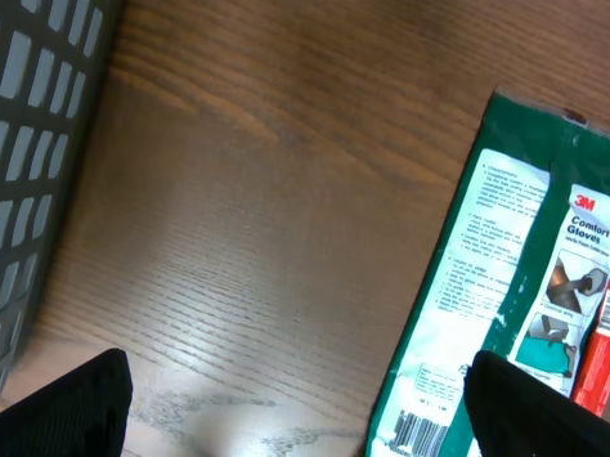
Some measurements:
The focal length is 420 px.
> If you had to point to where the green pack is, would you point left or right of centre?
Right.
> Would the centre of the photo get closer to the green pack if the green pack were nudged slightly rightward?
No.
